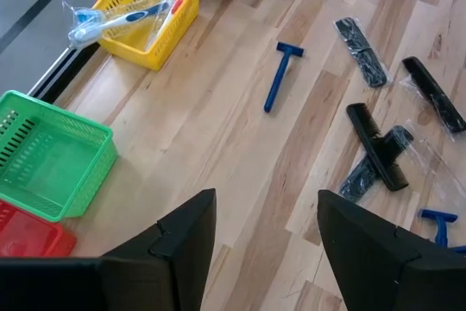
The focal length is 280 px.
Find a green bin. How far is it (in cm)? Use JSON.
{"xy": [41, 151], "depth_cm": 36.4}
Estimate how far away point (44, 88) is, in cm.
38.0
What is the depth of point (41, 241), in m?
0.328
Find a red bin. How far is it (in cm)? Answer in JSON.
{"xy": [7, 232], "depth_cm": 33.3}
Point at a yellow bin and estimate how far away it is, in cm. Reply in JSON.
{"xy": [125, 47], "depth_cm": 35.2}
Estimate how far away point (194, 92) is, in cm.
39.5
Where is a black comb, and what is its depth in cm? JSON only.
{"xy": [434, 95], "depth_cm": 37.8}
